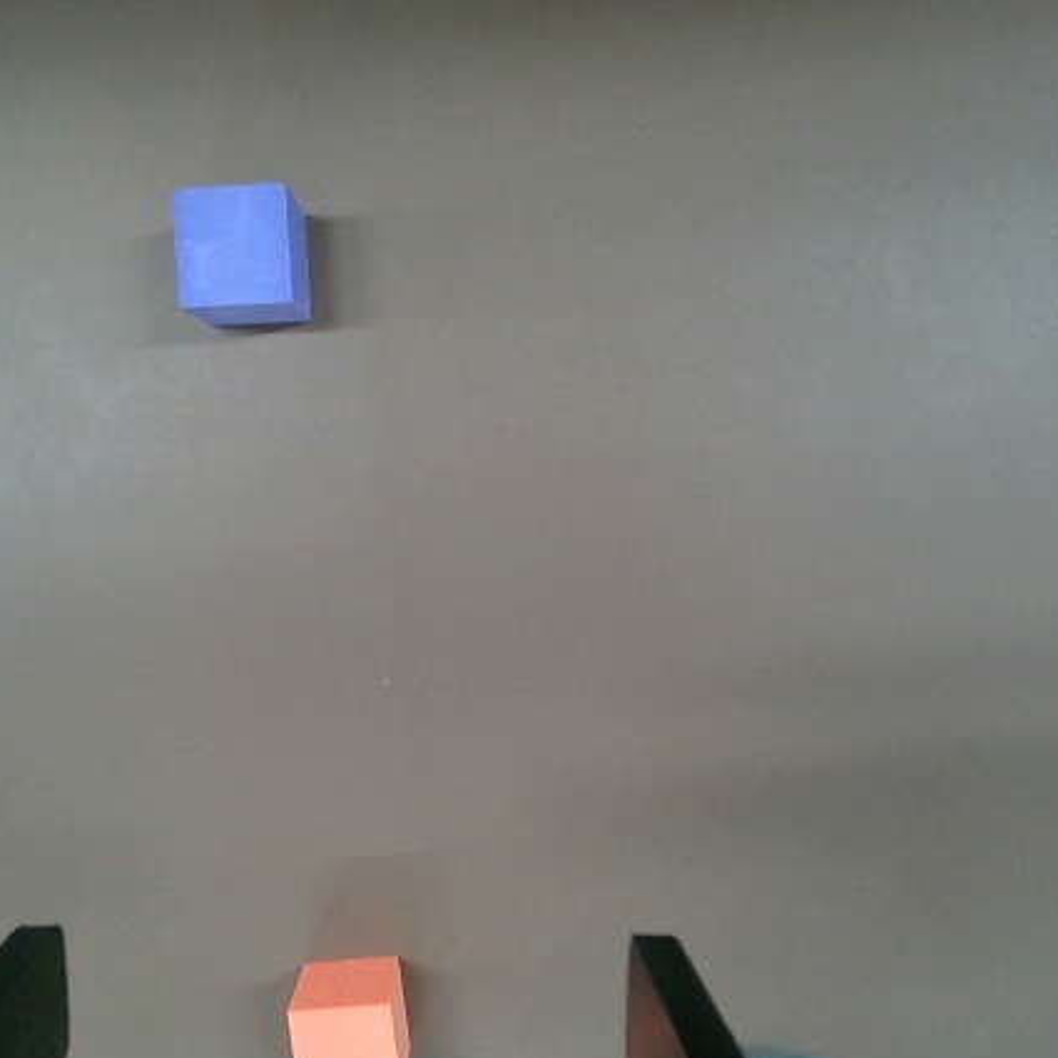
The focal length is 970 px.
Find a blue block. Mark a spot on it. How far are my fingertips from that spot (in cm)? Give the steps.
Where the fingertips would meet: at (356, 952), depth: about 16.4 cm
Blue block: at (240, 235), depth: about 49.5 cm
Forward = object depth - fingertip depth = 49.5 - 16.4 = 33.1 cm
Right of the fingertips: about -8.2 cm
Down from the fingertips: about -24.8 cm
Straight-line distance = sqrt(forward^2 + right^2 + down^2) = sqrt(33.1^2 + (-8.2)^2 + (-24.8)^2) = 42.2 cm
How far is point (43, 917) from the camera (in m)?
0.61
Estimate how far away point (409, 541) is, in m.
0.57
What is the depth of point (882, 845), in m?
0.58
